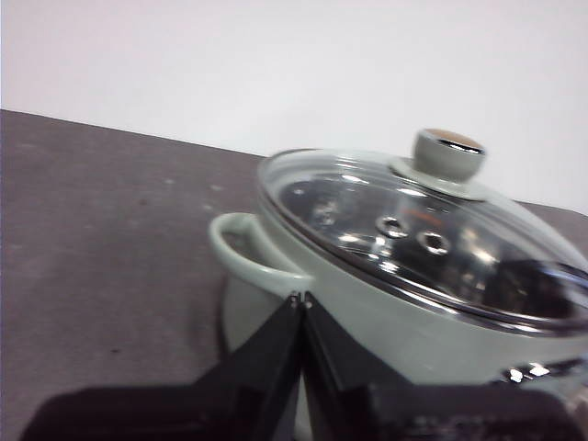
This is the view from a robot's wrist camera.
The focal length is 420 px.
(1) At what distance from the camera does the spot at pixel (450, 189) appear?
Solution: Roughly 27.2 cm from the viewpoint.
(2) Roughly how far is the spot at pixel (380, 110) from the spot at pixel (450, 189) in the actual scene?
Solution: My estimate is 56.5 cm.
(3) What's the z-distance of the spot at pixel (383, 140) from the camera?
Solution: 83.2 cm from the camera.
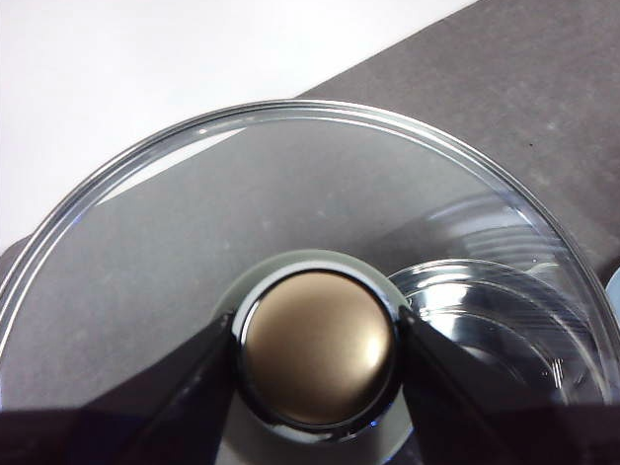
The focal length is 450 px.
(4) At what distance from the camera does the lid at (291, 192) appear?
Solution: Roughly 67.2 cm from the viewpoint.
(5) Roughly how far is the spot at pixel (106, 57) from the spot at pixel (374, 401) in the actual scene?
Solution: My estimate is 61.0 cm.
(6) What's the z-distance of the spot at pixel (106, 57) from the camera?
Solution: 58.2 cm from the camera.
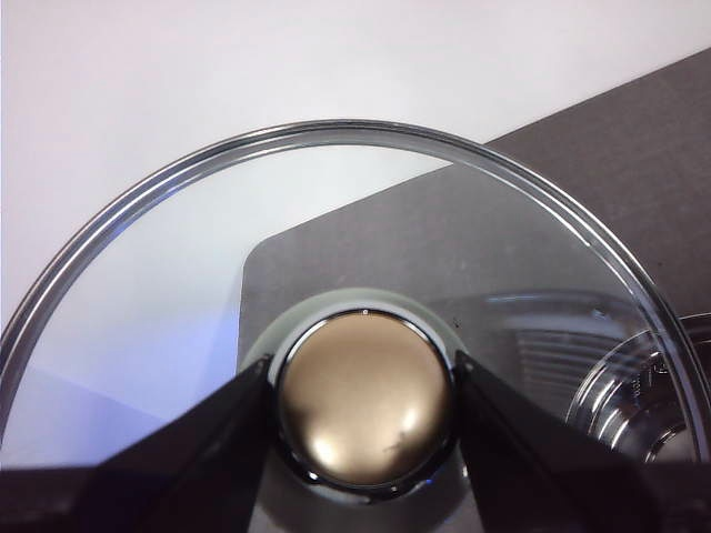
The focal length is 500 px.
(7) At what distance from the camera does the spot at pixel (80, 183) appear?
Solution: Roughly 75.4 cm from the viewpoint.
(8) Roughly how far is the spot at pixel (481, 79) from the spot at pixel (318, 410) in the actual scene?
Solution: My estimate is 66.7 cm.
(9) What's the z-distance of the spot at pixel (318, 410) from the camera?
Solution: 10.6 cm from the camera.
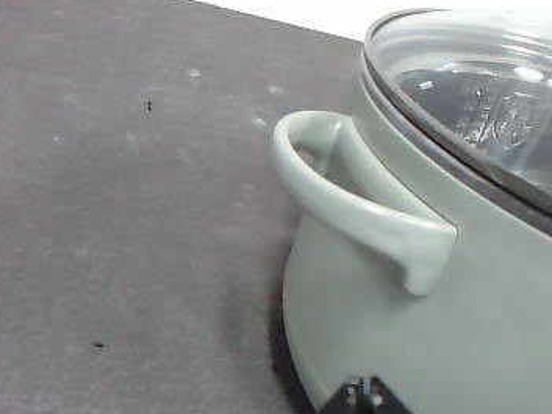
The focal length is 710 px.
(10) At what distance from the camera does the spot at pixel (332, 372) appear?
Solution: Roughly 25.9 cm from the viewpoint.
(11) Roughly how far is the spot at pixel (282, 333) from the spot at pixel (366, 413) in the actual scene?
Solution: My estimate is 22.6 cm.
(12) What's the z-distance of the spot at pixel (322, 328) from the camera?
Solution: 26.4 cm from the camera.
